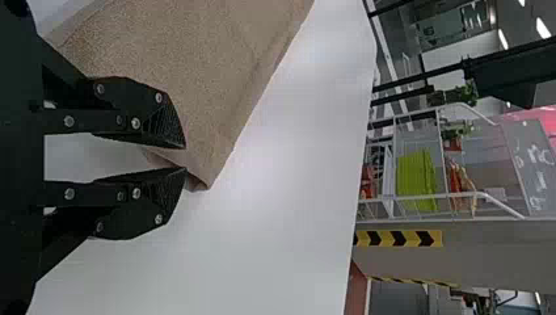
What's the depth to the spot at pixel (175, 173), in cm? Format: JSON
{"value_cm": 17.8}

hey which is further back, the spot at pixel (222, 54) or the spot at pixel (344, 159)
Format: JSON
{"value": "spot at pixel (344, 159)"}

4 centimeters — is the spot at pixel (39, 134) closer than that to the camera? Format: JSON
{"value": false}

Estimate the real-world distance between the spot at pixel (344, 159) and the spot at pixel (390, 175). Report lengths in cm. Format: JSON
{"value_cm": 179.7}

I want to know how far the spot at pixel (390, 175) is from the camera. Report lengths in cm. Format: JSON
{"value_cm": 226.8}

For this image, determine the depth of the spot at pixel (217, 211). Report lengths in cm. Format: JSON
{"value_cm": 30.0}

